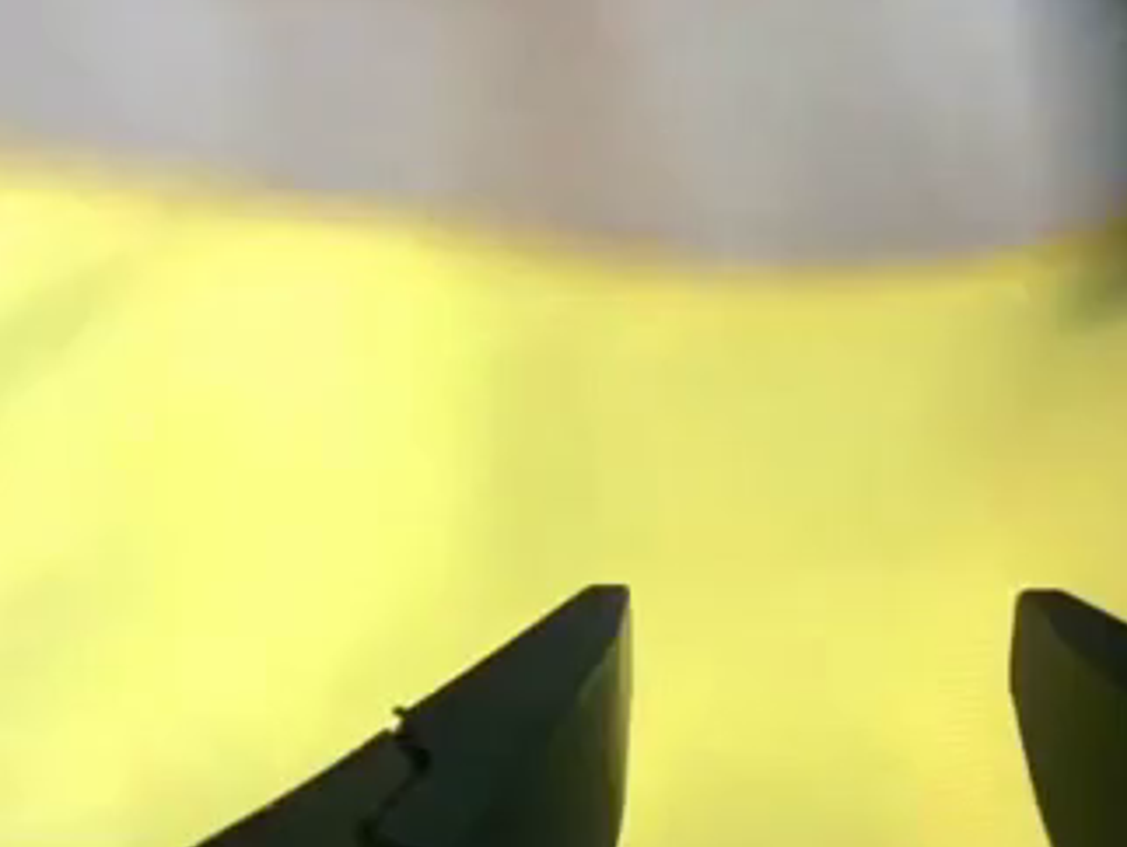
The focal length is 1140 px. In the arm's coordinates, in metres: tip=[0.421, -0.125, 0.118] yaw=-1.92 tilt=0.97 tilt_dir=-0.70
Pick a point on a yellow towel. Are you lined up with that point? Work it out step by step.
Yellow towel: at (103, 467)
Where the gripper would land if lowered straight down: (506, 838)
Gap right in the image ≈ -0.075 m
Gap up in the image ≈ 0.049 m
Image right, in the arm's axes = (cos(yaw), sin(yaw)) = (cos(-1.92), sin(-1.92)) = (-0.342, -0.940)
Image up, in the arm's axes = (-sin(yaw), cos(yaw)) = (0.940, -0.342)
Move = gap right × image right + gap up × image up = -0.075 × (-0.342, -0.940) + 0.049 × (0.940, -0.342) = (0.072, 0.054) m
Target = tip + move = (0.421, -0.125) + (0.072, 0.054) = (0.493, -0.071) m
Length of the move = √(0.072² + 0.054²) = 0.090 m
Lined up (within 0.02 m)? 0.090 ≥ 0.02, so no
